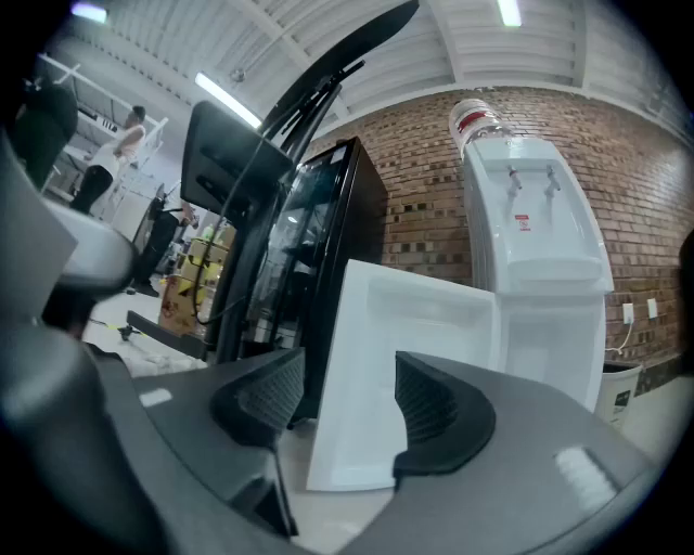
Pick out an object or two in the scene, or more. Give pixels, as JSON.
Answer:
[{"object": "door", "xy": [363, 401]}]

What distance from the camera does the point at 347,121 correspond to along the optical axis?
1532 millimetres

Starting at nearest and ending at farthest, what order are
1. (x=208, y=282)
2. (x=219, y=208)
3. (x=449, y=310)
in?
(x=449, y=310)
(x=219, y=208)
(x=208, y=282)

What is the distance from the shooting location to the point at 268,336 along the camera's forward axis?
47.3cm

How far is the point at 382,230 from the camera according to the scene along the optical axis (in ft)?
2.538

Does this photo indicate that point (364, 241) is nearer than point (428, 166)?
Yes

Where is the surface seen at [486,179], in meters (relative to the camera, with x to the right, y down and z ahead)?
(0.328, -0.225, 0.287)

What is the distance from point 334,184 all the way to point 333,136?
1661 millimetres

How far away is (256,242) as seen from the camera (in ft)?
1.149

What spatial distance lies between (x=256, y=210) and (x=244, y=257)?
0.404 feet

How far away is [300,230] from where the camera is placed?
1.722 ft

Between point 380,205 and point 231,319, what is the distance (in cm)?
74.6

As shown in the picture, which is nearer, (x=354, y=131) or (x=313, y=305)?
(x=313, y=305)

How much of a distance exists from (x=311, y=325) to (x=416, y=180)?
3.069 feet

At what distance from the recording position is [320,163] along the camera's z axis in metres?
0.633

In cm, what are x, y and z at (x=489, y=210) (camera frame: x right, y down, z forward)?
(29.9, -13.3, 27.0)

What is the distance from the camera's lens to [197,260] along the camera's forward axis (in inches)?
27.48

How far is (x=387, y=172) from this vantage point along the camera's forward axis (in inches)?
37.71
